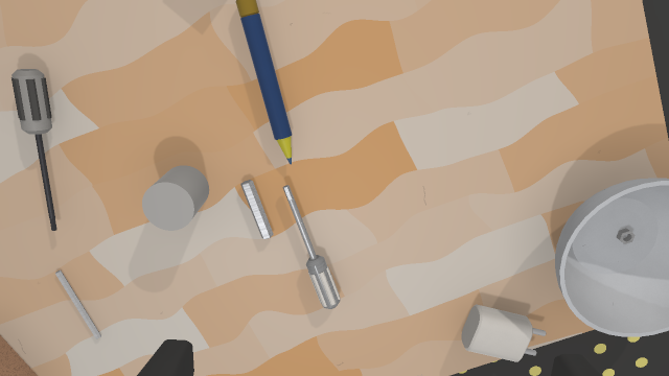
Could you estimate how far the plug at (x=499, y=333) is from the camera in meters? Just the number. -> 0.356
How far back from the lens is the marker at (x=266, y=74) in meters? Just the number. -> 0.306
What depth does the camera see the cylinder at (x=176, y=197) at in meters? Just the number. -> 0.308
Camera-to-screwdriver at (x=315, y=262) range in meters? Just the number. -> 0.350
Estimate the true distance between the marker at (x=266, y=74) and the nut at (x=627, y=238). Answer in meters. Just the number. -> 0.285
Is the nut at (x=627, y=238) at less than 0.21 m from the camera? Yes or no? -> no
Between the cylinder at (x=176, y=197) and the screwdriver at (x=315, y=262), what's the distance in meters? Just the number. -> 0.109
Tell me how far into the scene the bowl at (x=617, y=268) sits, measured from the camera. Answer in meters. Just the number. -> 0.359
